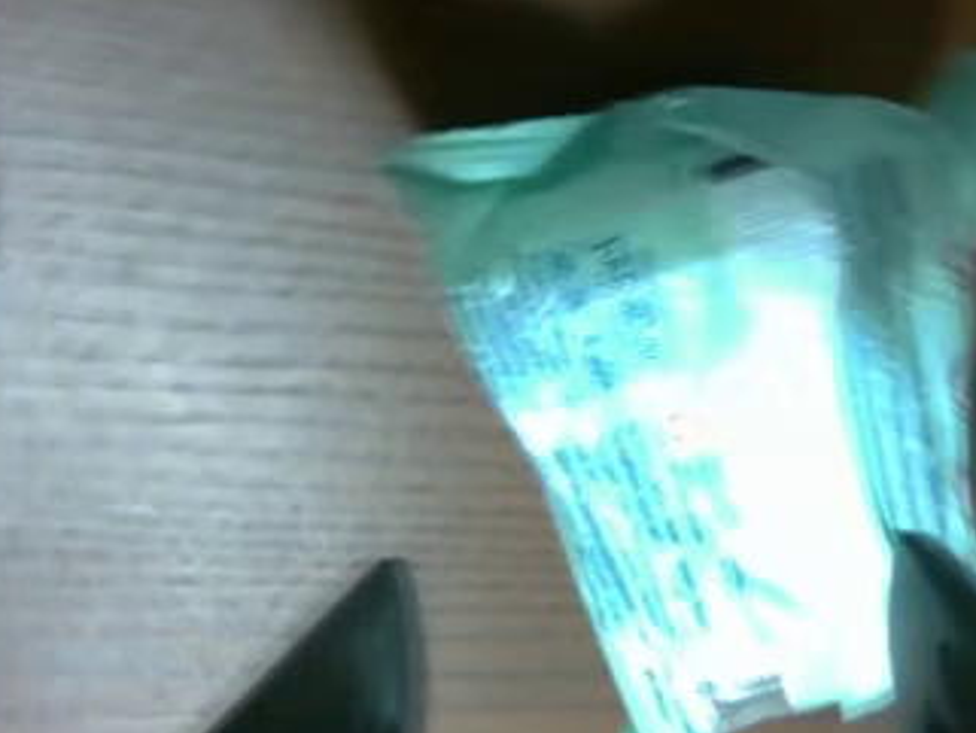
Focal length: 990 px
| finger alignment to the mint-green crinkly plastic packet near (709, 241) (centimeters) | right by 1, up by 3 |
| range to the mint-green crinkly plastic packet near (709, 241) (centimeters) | 11 |
